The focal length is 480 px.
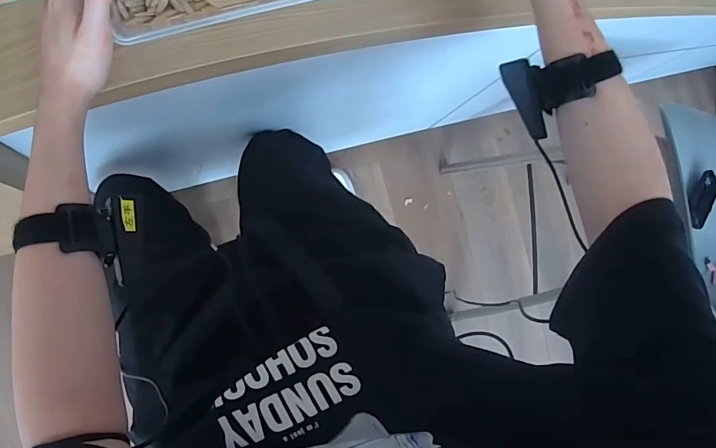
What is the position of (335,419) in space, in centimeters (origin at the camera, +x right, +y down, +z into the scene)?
(-1.3, 15.5, 35.5)

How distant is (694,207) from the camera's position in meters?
0.645

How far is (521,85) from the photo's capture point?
1.245 ft

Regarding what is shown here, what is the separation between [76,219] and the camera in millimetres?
289

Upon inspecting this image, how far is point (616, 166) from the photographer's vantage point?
0.327 meters

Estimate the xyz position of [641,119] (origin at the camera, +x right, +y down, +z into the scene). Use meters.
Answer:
(0.229, -0.076, 0.321)

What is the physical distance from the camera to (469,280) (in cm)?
134.6

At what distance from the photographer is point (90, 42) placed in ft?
0.896

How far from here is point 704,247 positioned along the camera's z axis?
0.683 m

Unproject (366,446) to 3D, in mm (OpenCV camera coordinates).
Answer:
(10, 151, 298)

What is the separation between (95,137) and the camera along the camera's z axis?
2.126ft

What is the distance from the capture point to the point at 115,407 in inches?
10.90

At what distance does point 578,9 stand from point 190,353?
0.452 meters
